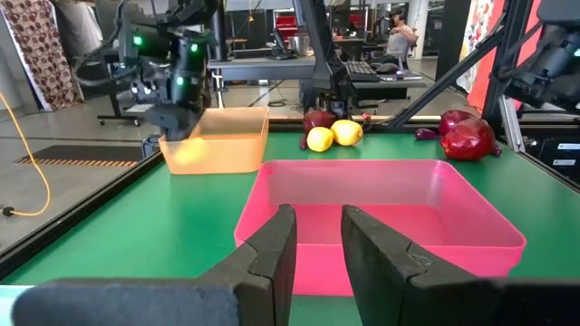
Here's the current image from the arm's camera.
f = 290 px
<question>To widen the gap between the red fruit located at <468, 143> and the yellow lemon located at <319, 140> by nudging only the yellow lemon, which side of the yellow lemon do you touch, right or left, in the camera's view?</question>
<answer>Right.</answer>
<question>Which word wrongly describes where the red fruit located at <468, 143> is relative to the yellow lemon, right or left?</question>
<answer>Left.</answer>
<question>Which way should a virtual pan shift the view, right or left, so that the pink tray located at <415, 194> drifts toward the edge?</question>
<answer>Left.</answer>
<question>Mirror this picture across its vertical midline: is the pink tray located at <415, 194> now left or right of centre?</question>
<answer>Left.</answer>
